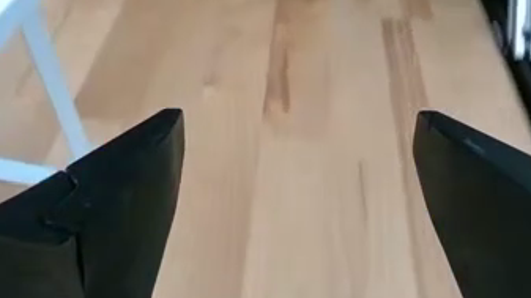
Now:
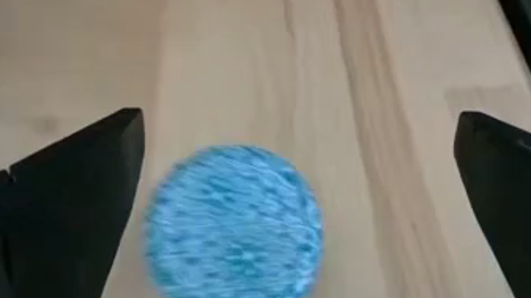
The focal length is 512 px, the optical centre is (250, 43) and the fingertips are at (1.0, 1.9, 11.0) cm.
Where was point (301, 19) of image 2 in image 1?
[374, 197]
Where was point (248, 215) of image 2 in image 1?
out of view
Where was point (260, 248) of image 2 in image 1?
out of view
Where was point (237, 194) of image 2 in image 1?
out of view
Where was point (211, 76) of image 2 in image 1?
[294, 244]
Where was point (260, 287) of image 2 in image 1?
out of view
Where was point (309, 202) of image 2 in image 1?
out of view
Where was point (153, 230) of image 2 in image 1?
out of view
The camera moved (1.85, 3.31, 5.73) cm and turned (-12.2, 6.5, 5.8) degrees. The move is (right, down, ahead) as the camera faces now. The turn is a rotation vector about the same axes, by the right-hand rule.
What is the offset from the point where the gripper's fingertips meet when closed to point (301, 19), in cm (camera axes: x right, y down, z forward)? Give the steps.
Match in image 1: (374, 197)
Lens distortion: small
Without the rotation = (374, 197) rotated by (12.2, -6.5, -5.8) degrees = (319, 72)
Parallax in y = 72 - 19 = 53 px
Pixels from centre = 72 - 43 = 29 px
Depth = (focal length * move down - pixels from centre * move ahead) / parallax = (512 * 3.31 - 29 * 5.73) / 53 = (1694.72 - 166.17) / 53 = 1528.55 / 53 = 28.8 cm
Right of the camera = (x - centre x) * depth / focal length = (301 - 250) * 28.8 / 512 = 2.9 cm
Down from the camera = (y - centre y) * depth / focal length = (19 - 43) * 28.8 / 512 = -1.4 cm
Offset = (right, down, depth) - fingertips = (2.9, -1.4, 28.8) - (1.0, 1.9, 11.0) = (1.9, -3.3, 17.8) cm
Would closing now pinch that exact spot? no
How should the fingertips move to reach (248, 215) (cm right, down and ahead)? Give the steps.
Match in image 1: out of view, so can't triangulate
Estimated depth ≈ 17.3 cm
Right of the camera = (x - centre x) * depth / focal length = (248 - 250) * 17.3 / 512 = -0.1 cm
Down from the camera = (y - centre y) * depth / focal length = (215 - 43) * 17.3 / 512 = 5.8 cm
Offset = (right, down, depth) - fingertips = (-0.1, 5.8, 17.3) - (1.0, 1.9, 11.0) = (-1.1, 3.9, 6.3) cm
Would closing now pinch that exact spot? no
